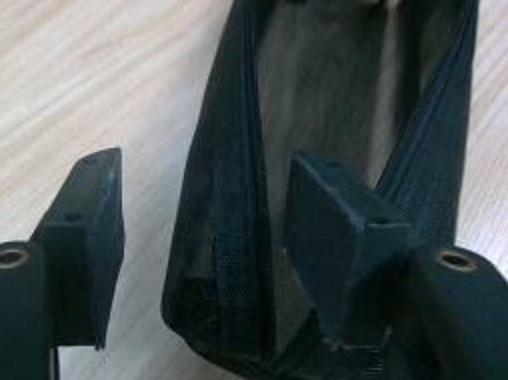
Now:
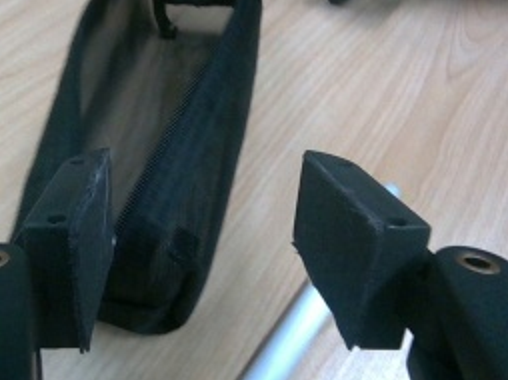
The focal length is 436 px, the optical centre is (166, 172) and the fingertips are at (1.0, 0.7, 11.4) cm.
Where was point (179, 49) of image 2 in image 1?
[312, 16]
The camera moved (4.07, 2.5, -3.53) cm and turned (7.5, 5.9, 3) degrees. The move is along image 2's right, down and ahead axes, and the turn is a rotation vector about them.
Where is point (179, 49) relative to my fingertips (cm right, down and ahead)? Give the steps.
Same point in image 1: (312, 16)
Lens distortion: small
Corrected for the turn = (312, 16) rotated by (-7.5, -5.9, -3) degrees = (253, 75)
Shift in x = 253 - 179 = 74 px
Pixels from centre = 253 - 166 = 87 px
Depth = (focal length * move right - pixels from centre * move ahead) / shift = (436 * 4.07 - 87 * (-3.53)) / 74 = (1774.52 - (-307.11)) / 74 = 2081.63 / 74 = 28.1 cm
Right of the camera = (x - centre x) * depth / focal length = (179 - 166) * 28.1 / 436 = 0.8 cm
Down from the camera = (y - centre y) * depth / focal length = (49 - 172) * 28.1 / 436 = -7.9 cm
From the fingertips = (right, down, depth) - fingertips = (0.8, -7.9, 28.1) - (1.0, 0.7, 11.4) = (-0.2, -8.6, 16.7) cm
Between the fingers? no
